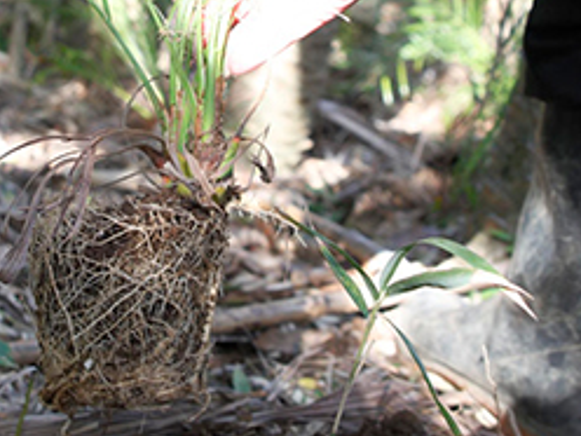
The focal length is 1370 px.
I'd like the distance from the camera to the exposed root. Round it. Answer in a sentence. The camera sees the exposed root at a depth of 66cm.
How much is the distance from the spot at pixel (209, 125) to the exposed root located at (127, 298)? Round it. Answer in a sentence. The distance from the spot at pixel (209, 125) to the exposed root located at (127, 298) is 10cm.
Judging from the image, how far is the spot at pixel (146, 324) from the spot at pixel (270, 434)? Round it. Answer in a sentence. A straight line from the spot at pixel (146, 324) to the spot at pixel (270, 434) would be 20cm long.
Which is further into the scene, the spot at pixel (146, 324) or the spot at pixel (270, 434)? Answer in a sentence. Between the spot at pixel (146, 324) and the spot at pixel (270, 434), the object deeper in the scene is the spot at pixel (270, 434).
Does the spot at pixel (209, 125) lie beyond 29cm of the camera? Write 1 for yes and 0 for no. 1
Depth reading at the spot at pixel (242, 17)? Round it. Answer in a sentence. From the viewpoint of this photo, the spot at pixel (242, 17) is 73cm away.
